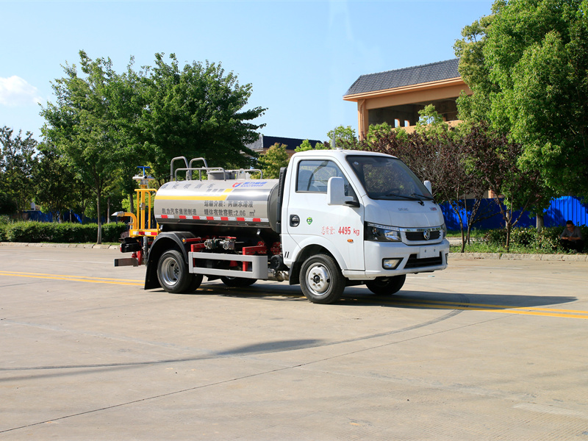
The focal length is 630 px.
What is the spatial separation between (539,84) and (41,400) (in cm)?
1807

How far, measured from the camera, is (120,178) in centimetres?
3961

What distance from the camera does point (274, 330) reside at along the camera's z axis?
336 inches

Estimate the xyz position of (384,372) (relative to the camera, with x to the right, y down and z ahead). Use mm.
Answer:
(882, 1488, 6139)

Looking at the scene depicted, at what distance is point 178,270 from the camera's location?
12.8 metres

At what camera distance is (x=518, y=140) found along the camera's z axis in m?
20.6

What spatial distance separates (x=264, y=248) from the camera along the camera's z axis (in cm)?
1187

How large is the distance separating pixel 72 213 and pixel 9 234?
18.6 metres

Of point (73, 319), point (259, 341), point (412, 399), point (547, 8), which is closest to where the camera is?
point (412, 399)

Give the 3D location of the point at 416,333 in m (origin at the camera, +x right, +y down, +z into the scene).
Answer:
(1.57, 1.44, 8.02)

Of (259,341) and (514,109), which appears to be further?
(514,109)

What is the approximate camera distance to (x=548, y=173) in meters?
20.2

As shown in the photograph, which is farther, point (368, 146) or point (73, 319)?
point (368, 146)

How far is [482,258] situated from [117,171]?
24813 millimetres

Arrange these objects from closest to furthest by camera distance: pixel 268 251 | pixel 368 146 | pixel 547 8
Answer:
pixel 268 251, pixel 547 8, pixel 368 146

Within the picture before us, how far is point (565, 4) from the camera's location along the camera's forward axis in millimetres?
20626

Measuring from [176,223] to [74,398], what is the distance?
7.81 meters

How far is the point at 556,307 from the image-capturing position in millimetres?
9732

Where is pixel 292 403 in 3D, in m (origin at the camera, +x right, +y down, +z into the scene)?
(-0.01, 1.53, 5.24)

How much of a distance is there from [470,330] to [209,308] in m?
4.58

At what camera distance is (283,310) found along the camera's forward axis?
1027 centimetres

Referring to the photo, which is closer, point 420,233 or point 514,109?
point 420,233

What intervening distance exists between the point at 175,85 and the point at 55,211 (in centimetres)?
2050
